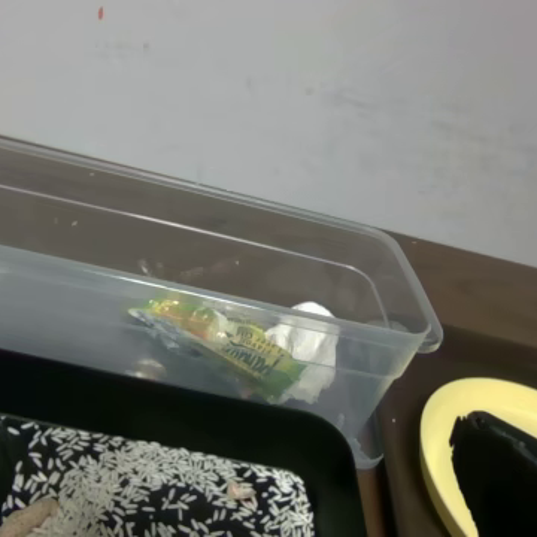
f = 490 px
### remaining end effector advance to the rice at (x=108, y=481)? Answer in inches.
~4.2 inches

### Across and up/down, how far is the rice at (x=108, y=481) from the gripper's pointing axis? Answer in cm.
Left: 6.3 centimeters and down: 13.7 centimeters

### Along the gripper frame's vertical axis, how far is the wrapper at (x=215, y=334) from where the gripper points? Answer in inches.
Down: 2.7 inches

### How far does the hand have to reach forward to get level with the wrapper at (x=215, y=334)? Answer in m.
~0.140 meters

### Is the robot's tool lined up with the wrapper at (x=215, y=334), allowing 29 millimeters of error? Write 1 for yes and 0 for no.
0

